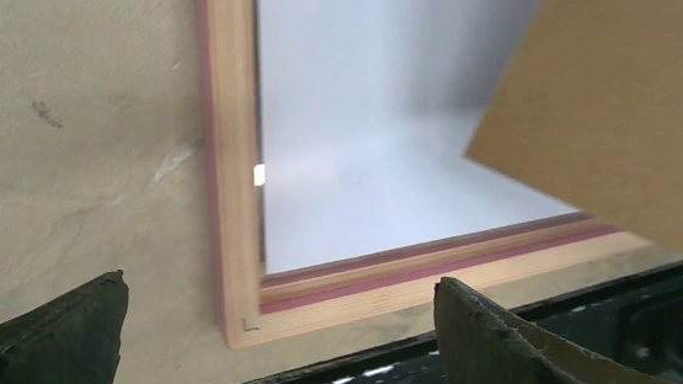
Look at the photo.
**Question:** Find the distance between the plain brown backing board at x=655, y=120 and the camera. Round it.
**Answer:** The depth is 7in.

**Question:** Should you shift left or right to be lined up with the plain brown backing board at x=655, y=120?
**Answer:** Right, I think.

